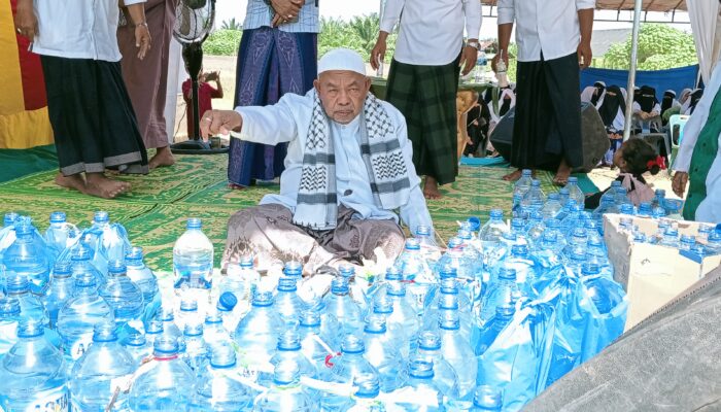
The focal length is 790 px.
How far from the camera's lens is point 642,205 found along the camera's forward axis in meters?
3.31

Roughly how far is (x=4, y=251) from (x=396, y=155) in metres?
1.66

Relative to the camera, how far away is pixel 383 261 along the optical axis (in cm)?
295

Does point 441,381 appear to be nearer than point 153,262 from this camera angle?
Yes

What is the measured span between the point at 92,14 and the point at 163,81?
171cm

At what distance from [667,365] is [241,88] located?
13.9 ft

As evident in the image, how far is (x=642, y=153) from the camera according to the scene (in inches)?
193

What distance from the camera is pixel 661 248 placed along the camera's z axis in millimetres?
2324

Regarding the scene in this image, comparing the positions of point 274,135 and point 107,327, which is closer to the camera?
point 107,327

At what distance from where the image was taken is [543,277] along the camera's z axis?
2.38 meters

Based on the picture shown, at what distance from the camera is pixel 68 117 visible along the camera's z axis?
15.6 feet

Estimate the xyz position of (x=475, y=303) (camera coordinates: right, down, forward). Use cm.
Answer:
(36, 30, 246)

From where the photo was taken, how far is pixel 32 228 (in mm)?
2613

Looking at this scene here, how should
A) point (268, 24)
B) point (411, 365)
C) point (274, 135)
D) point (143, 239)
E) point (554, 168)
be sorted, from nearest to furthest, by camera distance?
point (411, 365)
point (274, 135)
point (143, 239)
point (268, 24)
point (554, 168)

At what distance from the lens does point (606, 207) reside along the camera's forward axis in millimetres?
4230

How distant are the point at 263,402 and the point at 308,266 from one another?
1.71 m

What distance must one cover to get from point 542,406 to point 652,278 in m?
1.18

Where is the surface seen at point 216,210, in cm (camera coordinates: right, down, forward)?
(-88, 3, 481)

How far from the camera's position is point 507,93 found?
9.71 m

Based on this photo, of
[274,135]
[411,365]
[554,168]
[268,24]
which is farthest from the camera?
[554,168]

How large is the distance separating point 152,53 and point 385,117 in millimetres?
3161

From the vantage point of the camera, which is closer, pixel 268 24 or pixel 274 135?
pixel 274 135

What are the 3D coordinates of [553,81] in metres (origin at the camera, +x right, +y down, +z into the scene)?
(1.41, -0.91, 5.75)
